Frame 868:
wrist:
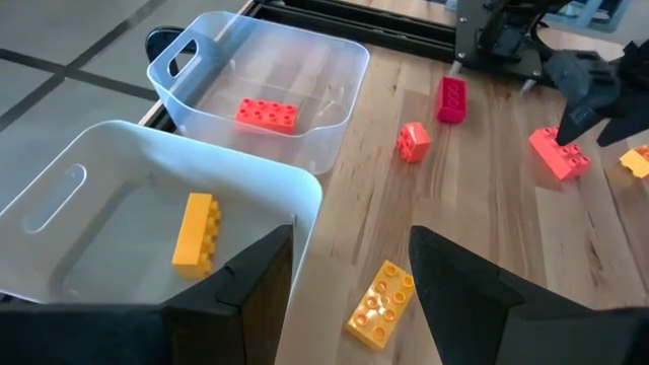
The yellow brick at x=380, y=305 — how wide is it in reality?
approx. 3.2cm

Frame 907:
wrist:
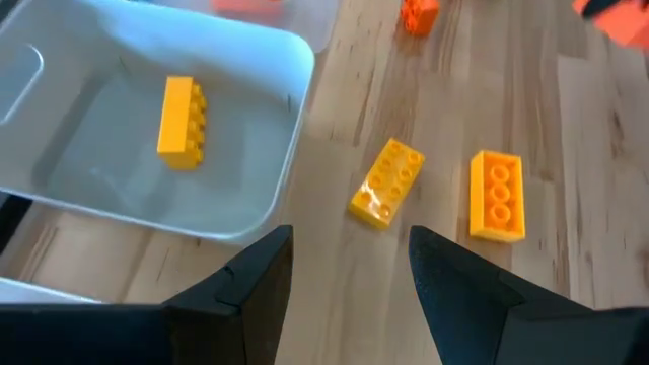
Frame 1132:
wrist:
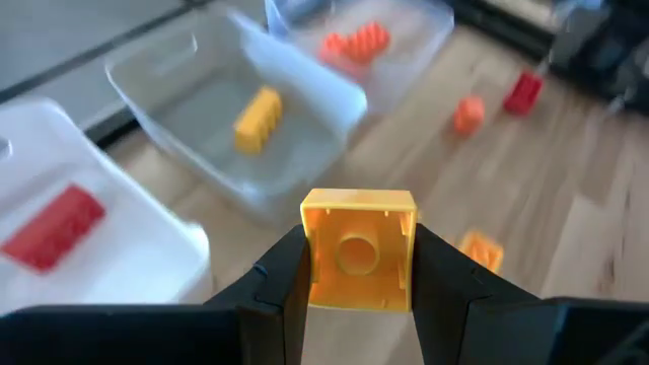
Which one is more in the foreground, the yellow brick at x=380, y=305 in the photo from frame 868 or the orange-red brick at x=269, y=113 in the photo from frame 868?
the yellow brick

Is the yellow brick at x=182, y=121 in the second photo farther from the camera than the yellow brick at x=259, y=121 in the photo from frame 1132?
no

